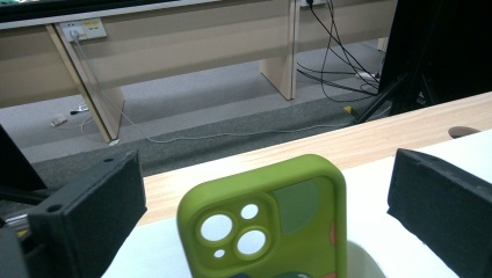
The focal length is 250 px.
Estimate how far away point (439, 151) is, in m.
0.32
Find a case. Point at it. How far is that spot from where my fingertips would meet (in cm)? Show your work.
Where the fingertips would meet: pixel (266, 156), depth: about 11.4 cm
Case: pixel (273, 226), depth: about 10.9 cm
Forward = object depth - fingertip depth = 10.9 - 11.4 = -0.5 cm
Right of the fingertips: about 0.3 cm
Down from the fingertips: about 3.0 cm
Distance = sqrt(forward^2 + right^2 + down^2) = sqrt((-0.5)^2 + 0.3^2 + 3.0^2) = 3.1 cm
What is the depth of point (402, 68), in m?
1.28
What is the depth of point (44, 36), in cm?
116.2
